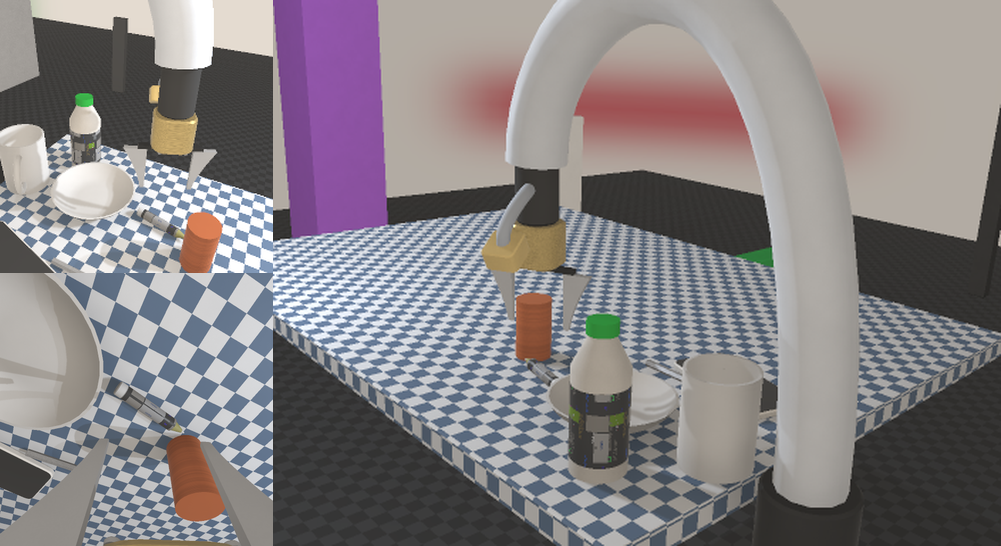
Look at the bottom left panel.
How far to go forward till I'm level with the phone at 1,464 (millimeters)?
roughly 67 millimeters
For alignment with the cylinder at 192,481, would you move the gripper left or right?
right
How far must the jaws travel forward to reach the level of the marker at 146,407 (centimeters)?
roughly 5.7 centimeters
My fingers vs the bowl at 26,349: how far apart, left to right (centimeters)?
left: 11.2 centimeters
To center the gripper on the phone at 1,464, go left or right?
left
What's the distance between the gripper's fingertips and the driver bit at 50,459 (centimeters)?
roughly 16.4 centimeters
